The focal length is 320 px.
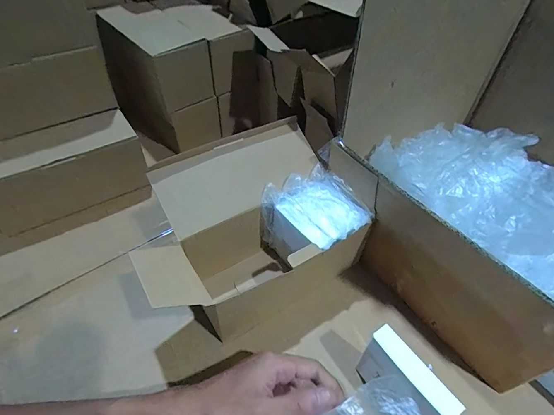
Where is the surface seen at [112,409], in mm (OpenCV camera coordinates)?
(-138, 170, 272)

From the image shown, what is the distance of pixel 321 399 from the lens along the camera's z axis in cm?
26.4

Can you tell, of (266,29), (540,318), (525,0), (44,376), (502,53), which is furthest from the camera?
(266,29)

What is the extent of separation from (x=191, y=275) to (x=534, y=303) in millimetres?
306

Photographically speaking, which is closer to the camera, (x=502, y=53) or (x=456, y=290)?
(x=456, y=290)

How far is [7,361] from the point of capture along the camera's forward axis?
1.142ft

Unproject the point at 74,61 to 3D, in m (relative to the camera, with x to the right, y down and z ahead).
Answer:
(-0.307, -0.221, 0.493)

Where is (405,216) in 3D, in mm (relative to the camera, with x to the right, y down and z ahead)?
(144, 10, 365)

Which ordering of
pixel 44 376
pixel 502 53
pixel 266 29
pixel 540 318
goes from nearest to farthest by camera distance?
1. pixel 540 318
2. pixel 44 376
3. pixel 502 53
4. pixel 266 29

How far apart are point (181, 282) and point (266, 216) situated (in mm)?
139

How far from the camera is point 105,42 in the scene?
46.9 cm

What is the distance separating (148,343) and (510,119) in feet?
1.936

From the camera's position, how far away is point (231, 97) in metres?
0.593

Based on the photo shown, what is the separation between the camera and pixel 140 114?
611 millimetres

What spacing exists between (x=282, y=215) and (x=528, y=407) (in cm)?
33.8

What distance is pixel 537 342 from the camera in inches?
11.33

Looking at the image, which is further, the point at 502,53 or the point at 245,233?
the point at 502,53

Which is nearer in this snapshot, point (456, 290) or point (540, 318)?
point (540, 318)

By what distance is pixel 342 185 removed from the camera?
411mm

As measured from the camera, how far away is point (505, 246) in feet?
1.210

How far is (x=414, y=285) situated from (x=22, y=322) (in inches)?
18.39

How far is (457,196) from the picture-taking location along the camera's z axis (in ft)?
1.316

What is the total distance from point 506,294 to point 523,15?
37.4cm
